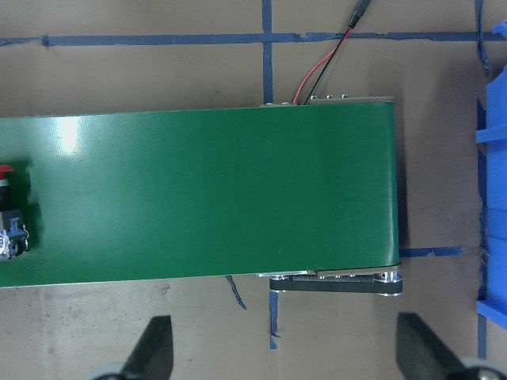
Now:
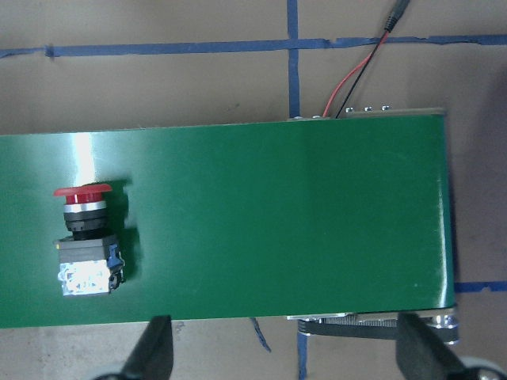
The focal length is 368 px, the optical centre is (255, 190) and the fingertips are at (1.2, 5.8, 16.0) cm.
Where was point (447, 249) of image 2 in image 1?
[394, 218]
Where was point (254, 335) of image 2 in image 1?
[232, 295]
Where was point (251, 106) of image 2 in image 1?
[229, 93]
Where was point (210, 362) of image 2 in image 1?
[193, 319]
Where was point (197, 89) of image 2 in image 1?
[181, 77]
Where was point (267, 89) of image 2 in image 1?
[244, 78]
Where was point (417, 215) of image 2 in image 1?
[369, 189]
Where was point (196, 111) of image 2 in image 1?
[180, 97]
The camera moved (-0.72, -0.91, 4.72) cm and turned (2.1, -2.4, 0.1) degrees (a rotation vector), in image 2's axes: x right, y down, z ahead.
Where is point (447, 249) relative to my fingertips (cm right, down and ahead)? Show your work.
Match in image 1: (394, 218)
Lens distortion: small
Without the rotation = (394, 218) rotated by (-2.1, 2.4, -0.1) degrees = (412, 232)
Shift in x = 412 − 447 = -35 px
Pixels from centre = 412 − 255 = 157 px
Depth = (focal length × move right − pixels from centre × move ahead) ÷ shift = (368 × (-0.72) − 157 × 4.72) ÷ (-35) = (-264.96 − 741.04) ÷ (-35) = -1006 ÷ (-35) = 28.7 cm
Right of the camera = (x − centre x) × depth ÷ focal length = (447 − 255) × 28.7 ÷ 368 = 15.0 cm
Down from the camera = (y − centre y) × depth ÷ focal length = (249 − 190) × 28.7 ÷ 368 = 4.6 cm
Offset = (right, down, depth) − fingertips = (15.0, 4.6, 28.7) − (1.2, 5.8, 16.0) = (13.8, -1.2, 12.7) cm
Between the fingers? no
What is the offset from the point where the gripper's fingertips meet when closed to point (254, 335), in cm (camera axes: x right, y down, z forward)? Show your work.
Match in image 1: (232, 295)
Lens distortion: small
Without the rotation = (232, 295) rotated by (-2.1, 2.4, -0.1) degrees = (247, 310)
Shift in y = 310 − 335 = -25 px
Pixels from centre = 310 − 190 = 120 px
Depth = (focal length × move down − pixels from centre × move ahead) ÷ shift = (368 × (-0.91) − 120 × 4.72) ÷ (-25) = (-334.88 − 566.4) ÷ (-25) = -901.28 ÷ (-25) = 36.1 cm
Right of the camera = (x − centre x) × depth ÷ focal length = (254 − 255) × 36.1 ÷ 368 = -0.1 cm
Down from the camera = (y − centre y) × depth ÷ focal length = (335 − 190) × 36.1 ÷ 368 = 14.2 cm
Offset = (right, down, depth) − fingertips = (-0.1, 14.2, 36.1) − (1.2, 5.8, 16.0) = (-1.3, 8.4, 20.1) cm
Between the fingers? no
